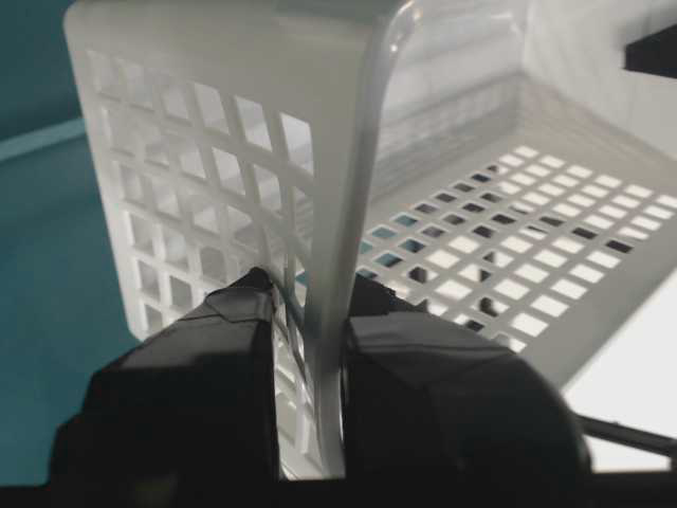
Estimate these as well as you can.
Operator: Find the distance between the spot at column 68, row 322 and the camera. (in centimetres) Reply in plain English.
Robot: Close to 48.7 cm.
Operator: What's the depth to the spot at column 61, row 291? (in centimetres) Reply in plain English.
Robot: It's roughly 47.5 cm from the lens.
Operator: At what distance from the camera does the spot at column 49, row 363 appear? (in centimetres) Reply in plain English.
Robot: 48.3 cm.
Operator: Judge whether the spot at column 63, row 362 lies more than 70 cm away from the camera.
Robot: no
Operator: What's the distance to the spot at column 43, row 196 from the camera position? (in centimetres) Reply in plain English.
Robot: Close to 44.1 cm.
